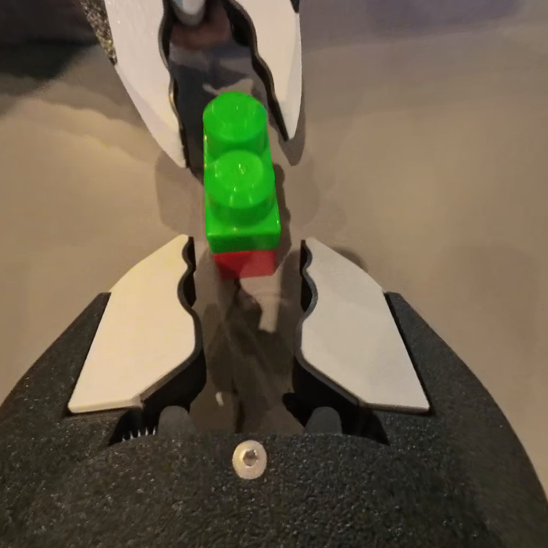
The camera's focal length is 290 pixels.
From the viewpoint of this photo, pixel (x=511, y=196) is 20.2 cm away.
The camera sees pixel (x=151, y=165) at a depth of 19.4 cm.
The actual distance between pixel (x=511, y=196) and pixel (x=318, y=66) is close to 17.5 cm.
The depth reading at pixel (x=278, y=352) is 15.8 cm.
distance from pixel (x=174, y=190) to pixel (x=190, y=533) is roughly 18.3 cm
